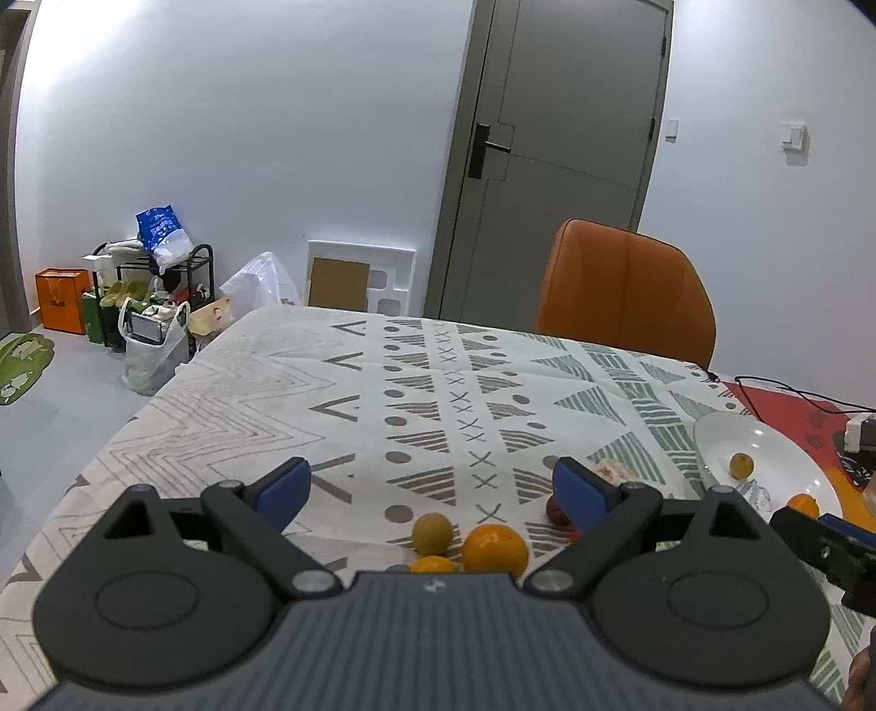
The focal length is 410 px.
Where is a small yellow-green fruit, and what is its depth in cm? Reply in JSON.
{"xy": [433, 529], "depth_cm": 22.7}
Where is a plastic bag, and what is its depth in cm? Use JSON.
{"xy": [150, 366], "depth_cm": 136.8}
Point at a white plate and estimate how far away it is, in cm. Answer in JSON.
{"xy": [746, 433], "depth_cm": 35.8}
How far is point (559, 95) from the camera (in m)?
1.37
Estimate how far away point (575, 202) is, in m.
1.60
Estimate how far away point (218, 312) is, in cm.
152.8
